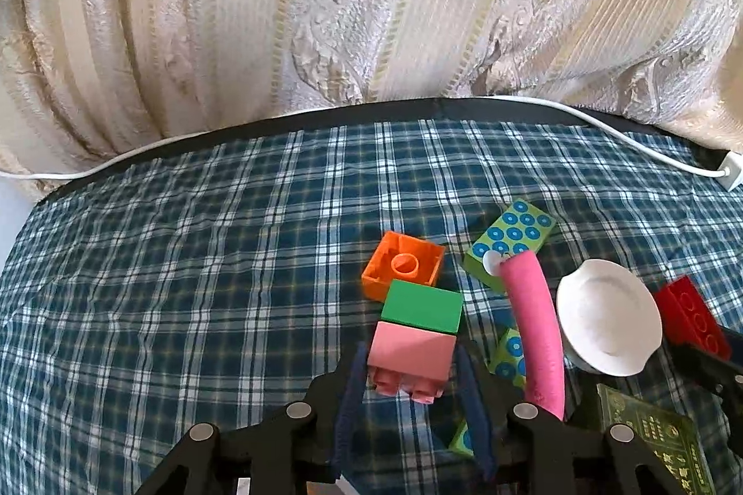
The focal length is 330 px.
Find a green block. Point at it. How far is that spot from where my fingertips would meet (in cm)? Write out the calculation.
Where the fingertips would meet: at (409, 347), depth ≈ 13.1 cm
Green block: at (419, 306), depth ≈ 12.8 cm
Forward = object depth - fingertip depth = 12.8 - 13.1 = -0.3 cm
Right of the fingertips ≈ 0.4 cm
Down from the fingertips ≈ -1.7 cm
Straight-line distance = √(forward² + right² + down²) = √((-0.3)² + 0.4² + (-1.7)²) = 1.8 cm
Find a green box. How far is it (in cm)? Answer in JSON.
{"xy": [523, 226], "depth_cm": 18.3}
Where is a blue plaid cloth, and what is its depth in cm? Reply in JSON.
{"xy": [178, 291], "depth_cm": 16.7}
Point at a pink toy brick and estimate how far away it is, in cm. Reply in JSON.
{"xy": [407, 359], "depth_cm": 11.5}
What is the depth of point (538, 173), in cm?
23.7
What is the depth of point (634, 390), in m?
0.136
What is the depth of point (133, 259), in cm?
17.9
